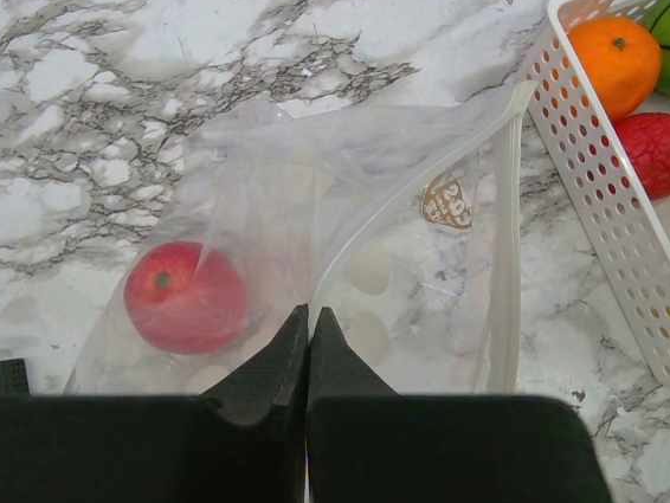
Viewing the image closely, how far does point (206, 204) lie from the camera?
1.180 feet

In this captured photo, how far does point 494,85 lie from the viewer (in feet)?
1.25

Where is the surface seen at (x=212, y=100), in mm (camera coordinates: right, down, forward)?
(-99, -122, 375)

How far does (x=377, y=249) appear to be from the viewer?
35.6cm

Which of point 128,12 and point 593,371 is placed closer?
point 593,371

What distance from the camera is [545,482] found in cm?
2.9

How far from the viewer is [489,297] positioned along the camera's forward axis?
35.3 cm

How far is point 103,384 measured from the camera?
335mm

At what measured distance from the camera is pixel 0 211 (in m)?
0.36

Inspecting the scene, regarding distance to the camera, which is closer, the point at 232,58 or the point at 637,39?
the point at 637,39

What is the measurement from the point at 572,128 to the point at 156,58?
1.069ft

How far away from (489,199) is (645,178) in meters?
0.10

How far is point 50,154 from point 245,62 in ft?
0.56

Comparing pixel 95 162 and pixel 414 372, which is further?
pixel 95 162

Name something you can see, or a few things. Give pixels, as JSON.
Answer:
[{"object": "red fruit", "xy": [186, 297]}, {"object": "see-through zip-top bag", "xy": [391, 240]}]

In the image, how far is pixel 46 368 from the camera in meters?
0.34

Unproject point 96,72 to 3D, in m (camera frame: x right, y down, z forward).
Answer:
(-0.195, -0.146, 0.377)

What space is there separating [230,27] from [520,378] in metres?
0.36
